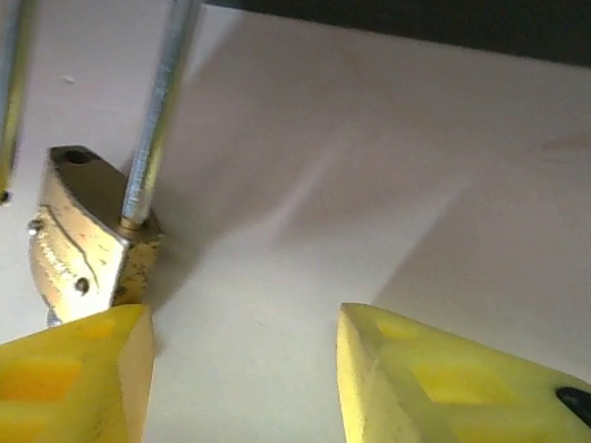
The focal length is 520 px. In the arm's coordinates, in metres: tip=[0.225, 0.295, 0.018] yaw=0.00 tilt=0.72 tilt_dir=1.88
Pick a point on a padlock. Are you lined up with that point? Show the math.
Padlock: at (89, 233)
Where the gripper would land, going straight down: (252, 328)
Error right in the picture: about -0.024 m
Error up in the picture: about 0.017 m
Picture right, in the arm's axes = (cos(yaw), sin(yaw)) = (cos(0.00), sin(0.00)) = (1.000, 0.000)
Picture up, in the arm's axes = (-sin(yaw), cos(yaw)) = (0.000, 1.000)
Move = error right * picture right + error up * picture up = -0.024 * (1.000, 0.000) + 0.017 * (0.000, 1.000) = (-0.024, 0.017) m
Goal = tip + move = (0.225, 0.295) + (-0.024, 0.017) = (0.201, 0.312) m
Length of the move = sqrt((-0.024)^2 + 0.017^2) = 0.029 m
Lined up (within 0.02 m)? 0.029 >= 0.02, so no
